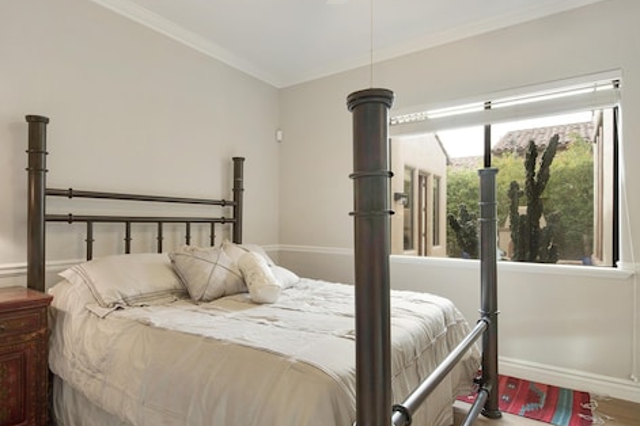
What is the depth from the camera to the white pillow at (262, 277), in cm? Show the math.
Edge pixels: (250, 251), (269, 303)
Actual span parallel to the image plane ≈ 33.5 cm
Apparent span = √((269 − 250)² + (303 − 251)²) = 55 px
Focal length ≈ 380 px
Depth = focal length × actual span ÷ apparent span = 380 × 33.5 ÷ 55 = 231.5 cm
